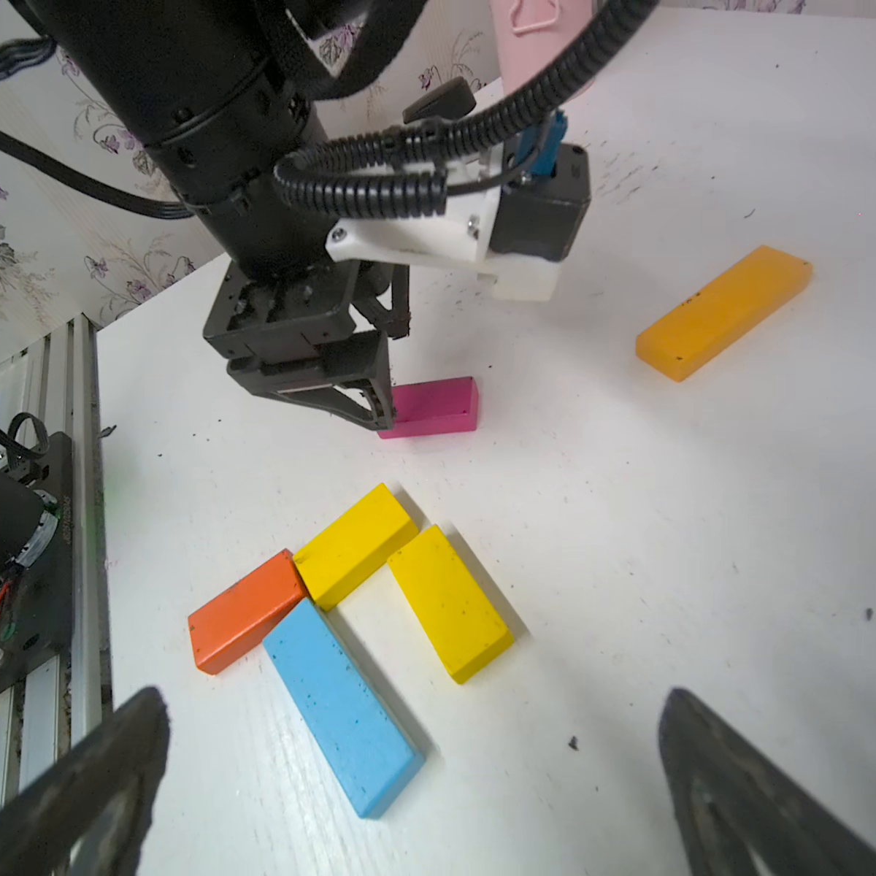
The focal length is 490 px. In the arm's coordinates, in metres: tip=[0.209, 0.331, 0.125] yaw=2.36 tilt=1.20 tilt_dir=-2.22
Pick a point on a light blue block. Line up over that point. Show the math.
Light blue block: at (371, 755)
Going straight down, the gripper lands at: (506, 799)
Offset right in the picture ≈ -0.047 m
Offset up in the picture ≈ 0.012 m
Picture right, in the arm's axes = (cos(yaw), sin(yaw)) = (cos(2.36), sin(2.36)) = (-0.710, 0.704)
Picture up, in the arm's axes = (-sin(yaw), cos(yaw)) = (-0.704, -0.710)
Move = offset right × picture right + offset up × picture up = -0.047 × (-0.710, 0.704) + 0.012 × (-0.704, -0.710) = (0.025, -0.042) m
New position = tip + move = (0.209, 0.331) + (0.025, -0.042) = (0.234, 0.289) m
Length of the move = √(0.025² + (-0.042)²) = 0.049 m
Already lined up (within 0.02 m)? 0.049 ≥ 0.02, so no
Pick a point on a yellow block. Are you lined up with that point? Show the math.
Yellow block: at (756, 287)
Going straight down, the gripper lands at: (506, 799)
Offset right in the picture ≈ 0.161 m
Offset up in the picture ≈ 0.203 m
Picture right, in the arm's axes = (cos(yaw), sin(yaw)) = (cos(2.36), sin(2.36)) = (-0.710, 0.704)
Picture up, in the arm's axes = (-sin(yaw), cos(yaw)) = (-0.704, -0.710)
Move = offset right × picture right + offset up × picture up = 0.161 × (-0.710, 0.704) + 0.203 × (-0.704, -0.710) = (-0.257, -0.031) m
New position = tip + move = (0.209, 0.331) + (-0.257, -0.031) = (-0.048, 0.300) m
Length of the move = √((-0.257)² + (-0.031)²) = 0.259 m
Lined up (within 0.02 m)? 0.259 ≥ 0.02, so no
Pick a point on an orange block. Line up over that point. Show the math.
Orange block: at (240, 615)
Going straight down, the gripper lands at: (506, 799)
Offset right in the picture ≈ -0.122 m
Offset up in the picture ≈ 0.072 m
Picture right, in the arm's axes = (cos(yaw), sin(yaw)) = (cos(2.36), sin(2.36)) = (-0.710, 0.704)
Picture up, in the arm's axes = (-sin(yaw), cos(yaw)) = (-0.704, -0.710)
Move = offset right × picture right + offset up × picture up = -0.122 × (-0.710, 0.704) + 0.072 × (-0.704, -0.710) = (0.036, -0.137) m
New position = tip + move = (0.209, 0.331) + (0.036, -0.137) = (0.245, 0.194) m
Length of the move = √(0.036² + (-0.137)²) = 0.142 m
Already lined up (within 0.02 m)? 0.142 ≥ 0.02, so no
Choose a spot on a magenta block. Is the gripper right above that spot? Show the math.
Magenta block: at (434, 409)
Going straight down, the gripper lands at: (506, 799)
Offset right in the picture ≈ -0.016 m
Offset up in the picture ≈ 0.171 m
Picture right, in the arm's axes = (cos(yaw), sin(yaw)) = (cos(2.36), sin(2.36)) = (-0.710, 0.704)
Picture up, in the arm's axes = (-sin(yaw), cos(yaw)) = (-0.704, -0.710)
Move = offset right × picture right + offset up × picture up = -0.016 × (-0.710, 0.704) + 0.171 × (-0.704, -0.710) = (-0.109, -0.133) m
New position = tip + move = (0.209, 0.331) + (-0.109, -0.133) = (0.100, 0.198) m
Length of the move = √((-0.109)² + (-0.133)²) = 0.172 m
Lined up (within 0.02 m)? 0.172 ≥ 0.02, so no
